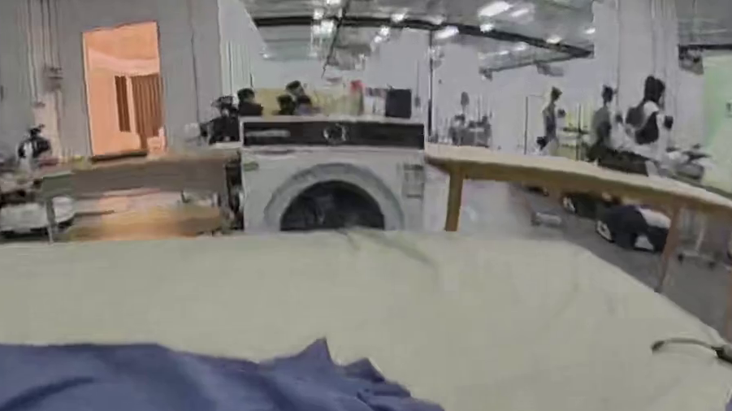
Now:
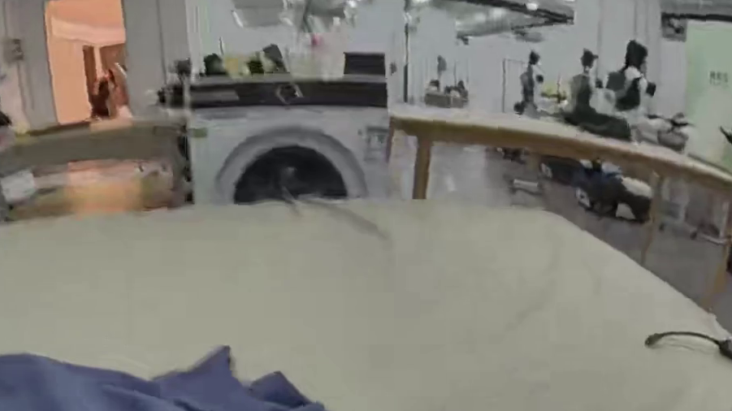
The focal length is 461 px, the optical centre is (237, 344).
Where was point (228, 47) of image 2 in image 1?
[258, 81]
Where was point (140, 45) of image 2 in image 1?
[175, 78]
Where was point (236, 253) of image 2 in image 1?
[302, 273]
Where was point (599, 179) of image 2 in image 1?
[619, 212]
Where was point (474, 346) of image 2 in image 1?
[511, 347]
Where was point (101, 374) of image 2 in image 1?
[217, 360]
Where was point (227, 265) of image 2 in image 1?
[298, 282]
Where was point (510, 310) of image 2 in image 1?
[538, 322]
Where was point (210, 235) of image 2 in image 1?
[277, 257]
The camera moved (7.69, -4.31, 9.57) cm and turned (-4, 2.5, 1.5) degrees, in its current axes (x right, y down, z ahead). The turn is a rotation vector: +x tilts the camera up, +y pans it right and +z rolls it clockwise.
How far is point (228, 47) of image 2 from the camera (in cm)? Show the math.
In image 1: (258, 81)
Lens distortion: too large to triangulate
Depth ≈ 657.5 cm
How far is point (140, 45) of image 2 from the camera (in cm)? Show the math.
In image 1: (175, 78)
Lens distortion: too large to triangulate
Depth ≈ 513.6 cm
